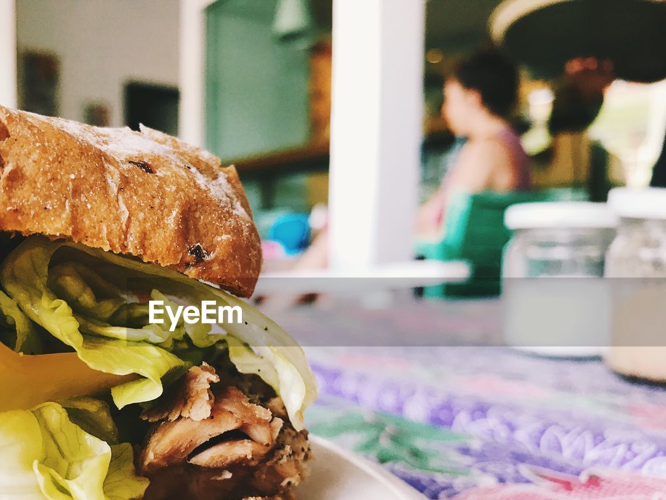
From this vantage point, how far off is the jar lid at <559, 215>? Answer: Somewhere near 0.532 metres.
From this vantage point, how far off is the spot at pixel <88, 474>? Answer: Somewhere near 0.267 metres.
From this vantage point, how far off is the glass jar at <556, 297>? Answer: Somewhere near 0.531 metres.
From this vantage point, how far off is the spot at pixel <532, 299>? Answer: Somewhere near 0.542 metres.
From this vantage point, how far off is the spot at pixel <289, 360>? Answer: Somewhere near 0.309 metres.
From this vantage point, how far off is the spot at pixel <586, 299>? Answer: Somewhere near 0.518 metres.
